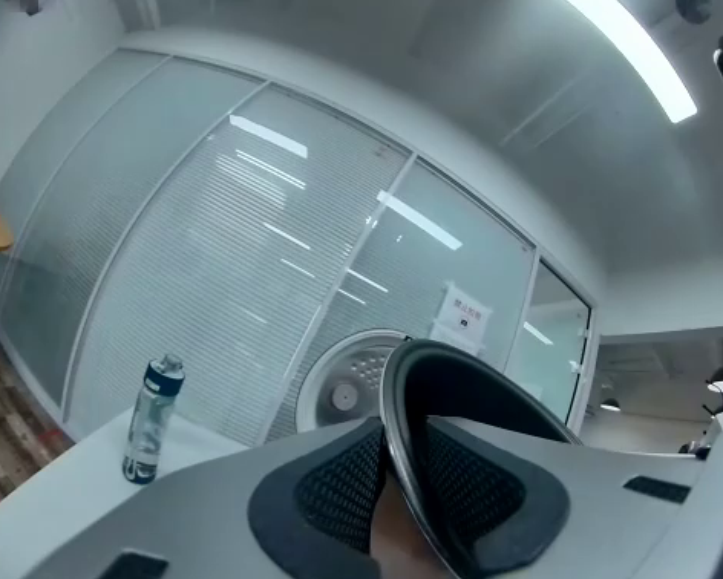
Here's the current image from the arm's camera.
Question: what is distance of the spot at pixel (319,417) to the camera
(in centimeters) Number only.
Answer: 32.3

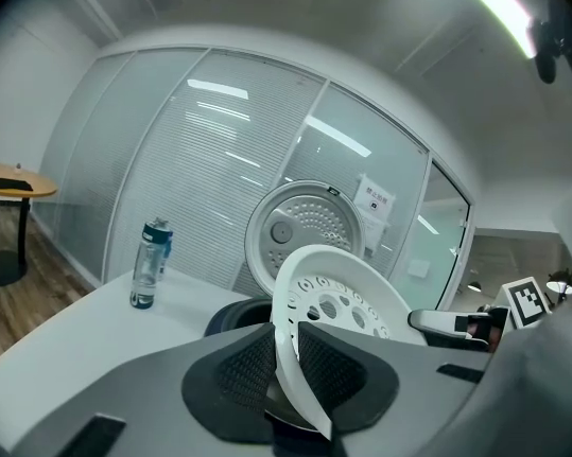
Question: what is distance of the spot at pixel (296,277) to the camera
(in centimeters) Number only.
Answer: 15.0

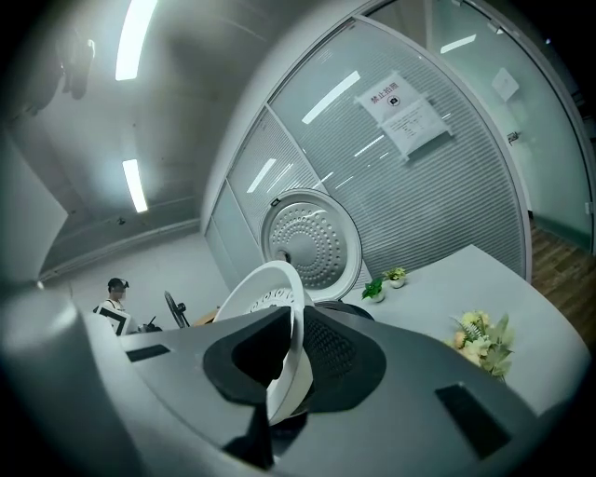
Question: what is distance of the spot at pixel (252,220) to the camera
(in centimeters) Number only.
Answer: 161.3

